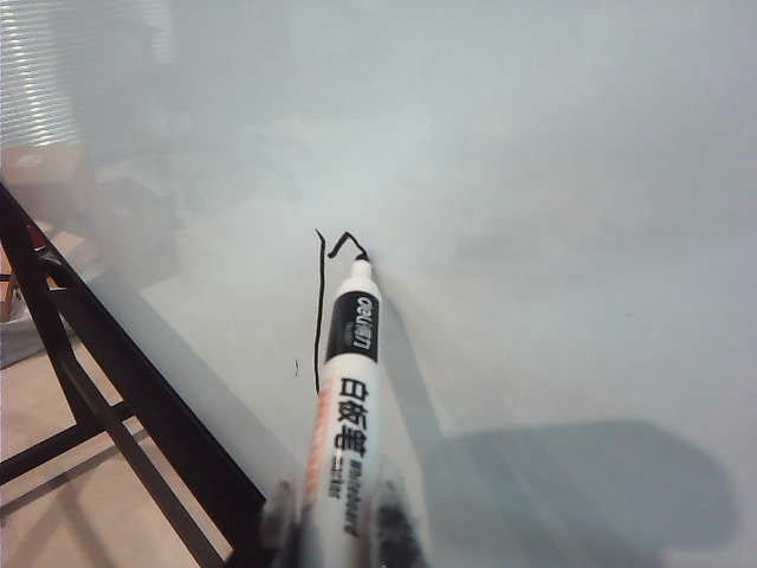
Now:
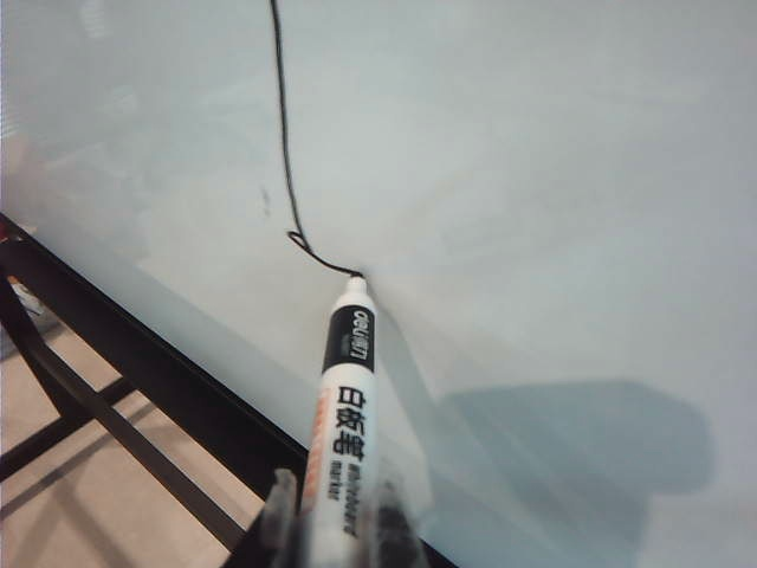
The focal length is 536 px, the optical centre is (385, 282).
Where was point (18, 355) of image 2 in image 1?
[45, 356]
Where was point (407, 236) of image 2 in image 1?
[391, 434]
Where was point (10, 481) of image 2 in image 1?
[20, 478]
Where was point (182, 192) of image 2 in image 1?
[229, 325]
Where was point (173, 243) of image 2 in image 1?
[214, 351]
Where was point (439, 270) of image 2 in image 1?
[411, 465]
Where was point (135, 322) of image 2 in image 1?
[168, 387]
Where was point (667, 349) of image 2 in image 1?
out of view
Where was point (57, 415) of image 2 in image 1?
[73, 422]
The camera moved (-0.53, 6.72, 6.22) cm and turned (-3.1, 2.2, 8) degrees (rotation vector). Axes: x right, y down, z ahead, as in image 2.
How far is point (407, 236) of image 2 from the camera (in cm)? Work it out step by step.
Same point in image 1: (391, 434)
Lens distortion: small
Without the rotation = (391, 434) rotated by (3.1, -2.2, -8) degrees = (389, 402)
Shift in y = 402 - 236 = 166 px
Pixels from centre = 402 - 282 = 120 px
Depth = (focal length · move down - pixels from centre · move ahead) / shift = (536 · 6.72 - 120 · 6.22) / 166 = (3601.92 - 746.4) / 166 = 2855.52 / 166 = 17.2 cm
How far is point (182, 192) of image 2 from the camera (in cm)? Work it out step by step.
Same point in image 1: (229, 325)
Lens distortion: small
Without the rotation = (229, 325) rotated by (3.1, -2.2, -8) degrees = (213, 319)
Shift in y = 319 - 192 = 127 px
Pixels from centre = 319 - 282 = 37 px
Depth = (focal length · move down - pixels from centre · move ahead) / shift = (536 · 6.72 - 37 · 6.22) / 127 = (3601.92 - 230.14) / 127 = 3371.78 / 127 = 26.5 cm
